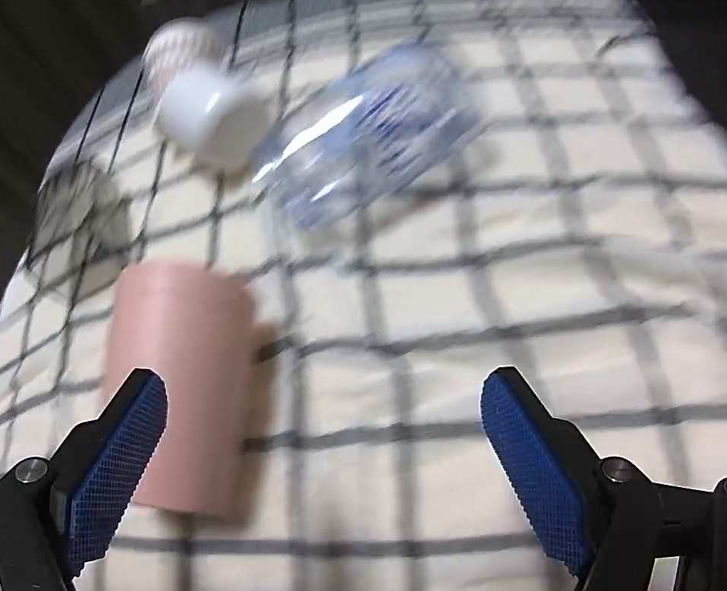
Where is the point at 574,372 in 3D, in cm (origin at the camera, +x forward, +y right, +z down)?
(19.3, 9.5, 3.6)

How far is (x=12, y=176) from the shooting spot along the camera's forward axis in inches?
33.66

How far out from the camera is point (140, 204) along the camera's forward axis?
13.07 inches

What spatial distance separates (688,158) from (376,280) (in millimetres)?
203

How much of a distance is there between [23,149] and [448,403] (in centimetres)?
117.7

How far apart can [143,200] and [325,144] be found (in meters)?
0.190

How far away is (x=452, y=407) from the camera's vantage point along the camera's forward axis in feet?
0.663

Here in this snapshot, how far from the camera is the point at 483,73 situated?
0.973ft

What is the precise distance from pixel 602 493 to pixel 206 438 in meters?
0.158

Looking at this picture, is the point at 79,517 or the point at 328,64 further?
the point at 328,64

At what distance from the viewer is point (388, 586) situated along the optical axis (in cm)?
17.1

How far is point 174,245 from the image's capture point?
30.0 cm

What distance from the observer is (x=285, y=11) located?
16.53 inches

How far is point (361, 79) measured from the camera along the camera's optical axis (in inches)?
8.77

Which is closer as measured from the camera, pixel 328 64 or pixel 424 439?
pixel 424 439

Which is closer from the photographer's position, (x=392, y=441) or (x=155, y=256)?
(x=392, y=441)

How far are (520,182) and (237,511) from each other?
227mm

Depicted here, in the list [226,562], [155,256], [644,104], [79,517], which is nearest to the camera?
[79,517]

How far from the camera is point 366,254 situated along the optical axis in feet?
0.839

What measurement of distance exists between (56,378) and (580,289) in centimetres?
32.8

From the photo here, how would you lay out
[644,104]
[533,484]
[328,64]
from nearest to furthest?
[533,484]
[644,104]
[328,64]

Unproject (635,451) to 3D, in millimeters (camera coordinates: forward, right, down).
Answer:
(169, 118, 69)

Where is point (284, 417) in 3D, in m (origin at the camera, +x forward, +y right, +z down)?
(0.220, -0.037, 0.060)
